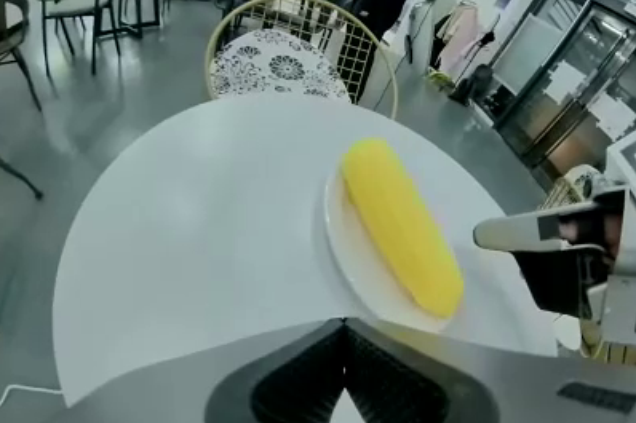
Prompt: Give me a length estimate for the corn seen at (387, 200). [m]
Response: I'd put the corn seen at (387, 200) at 0.156 m.

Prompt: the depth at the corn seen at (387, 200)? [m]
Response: The corn seen at (387, 200) sits about 0.183 m away.

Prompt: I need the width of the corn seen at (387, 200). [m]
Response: I'd estimate 0.051 m.

